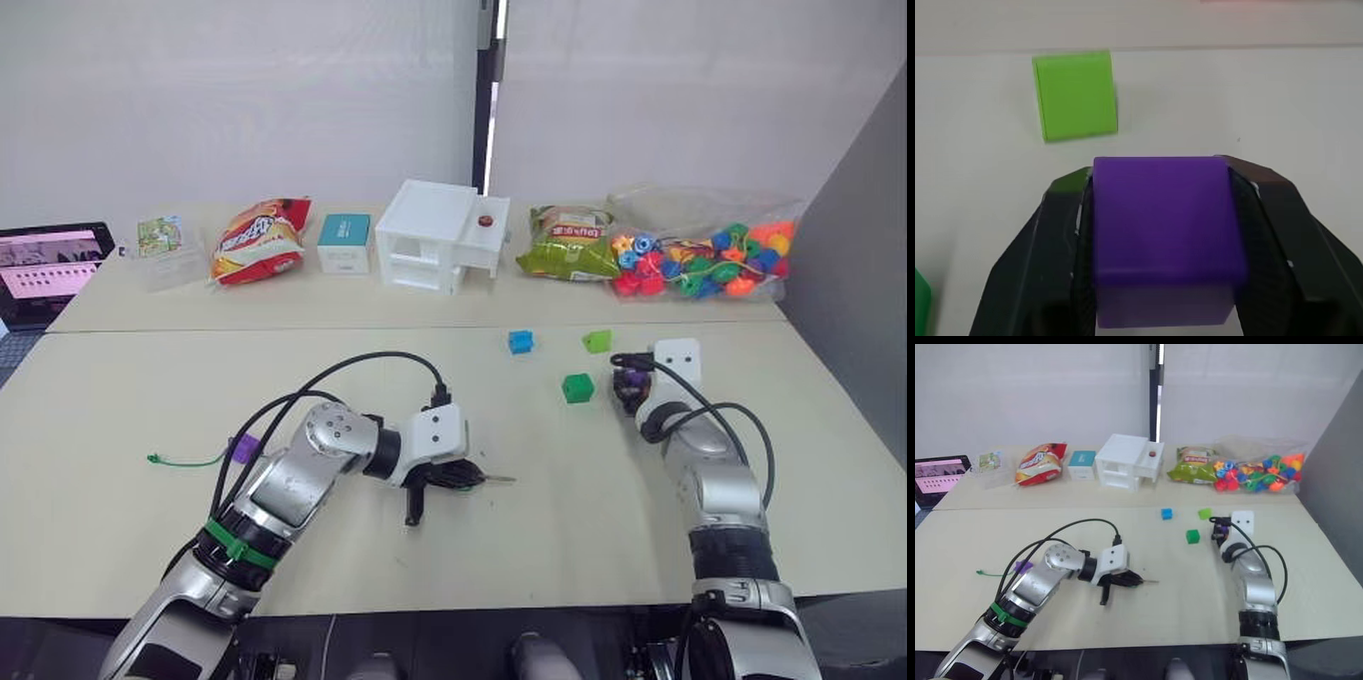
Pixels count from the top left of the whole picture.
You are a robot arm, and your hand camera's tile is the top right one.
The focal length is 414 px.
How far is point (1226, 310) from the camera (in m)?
0.09
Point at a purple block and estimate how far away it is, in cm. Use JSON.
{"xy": [1164, 233], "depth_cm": 7.6}
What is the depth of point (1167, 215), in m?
0.08
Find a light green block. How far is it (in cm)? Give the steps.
Pixel: (1076, 92)
Edge pixels: (1070, 54), (1082, 137)
Apparent span = sqrt((1082 - 1070)**2 + (137 - 54)**2) = 84 px
True span ~ 3.2 cm
Depth = focal length * true span / apparent span = 414 * 3.2 / 84 = 15.8 cm
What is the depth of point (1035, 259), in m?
0.06
